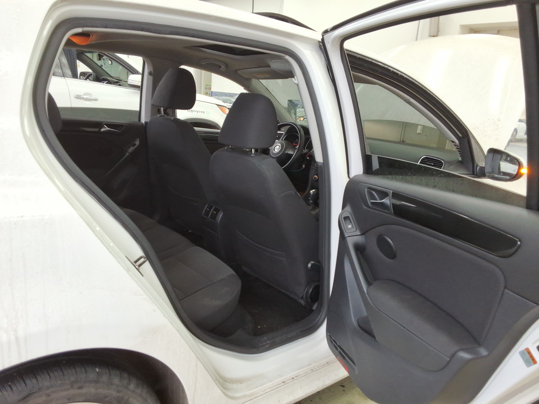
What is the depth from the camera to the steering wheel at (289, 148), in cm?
270.5
